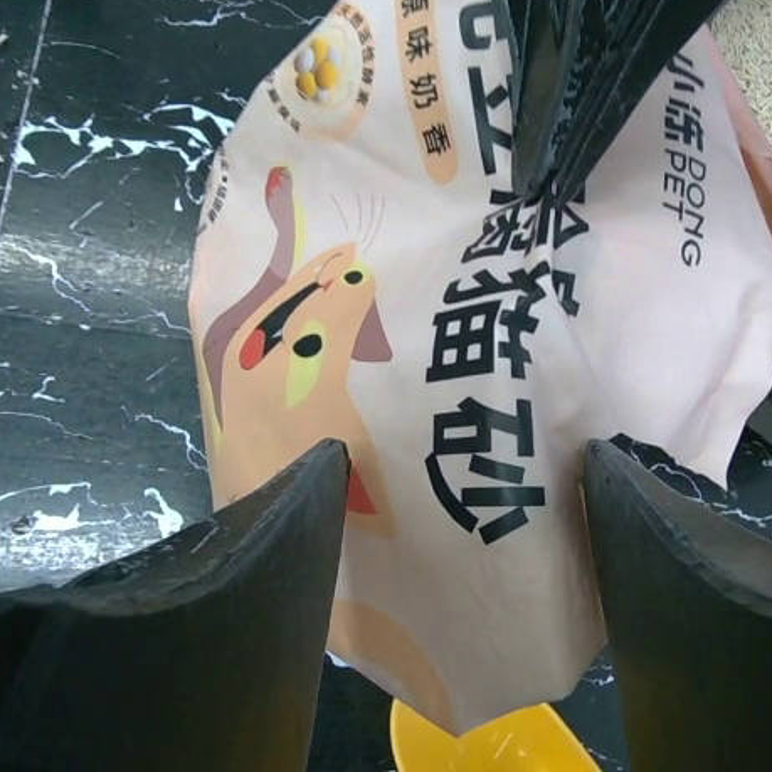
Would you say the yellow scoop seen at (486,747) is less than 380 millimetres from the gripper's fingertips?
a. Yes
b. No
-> a
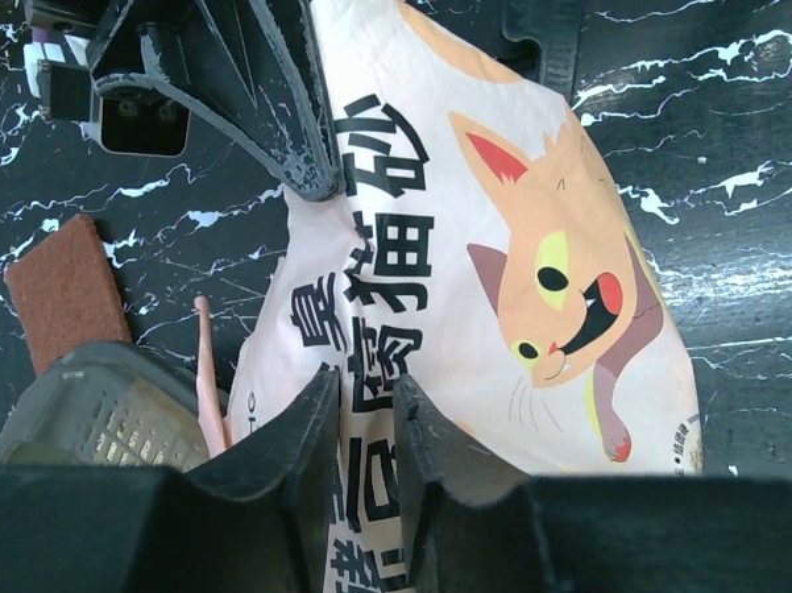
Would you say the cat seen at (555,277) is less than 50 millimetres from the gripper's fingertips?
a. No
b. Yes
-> a
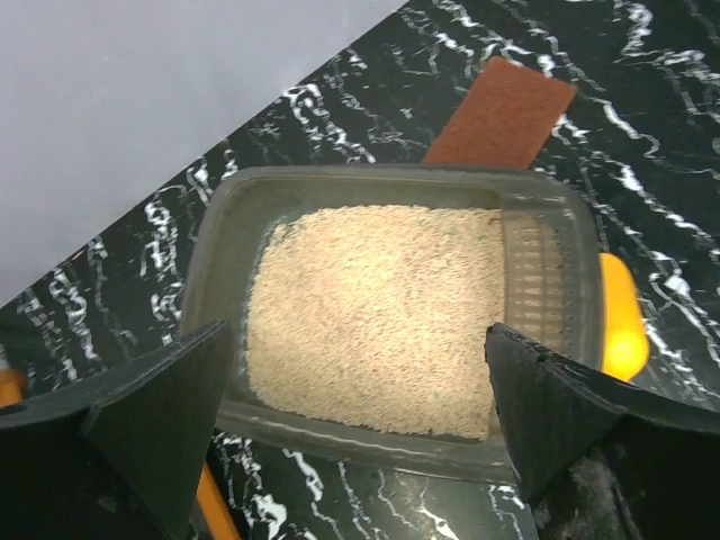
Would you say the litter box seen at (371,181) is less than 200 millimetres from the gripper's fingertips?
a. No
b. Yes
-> a
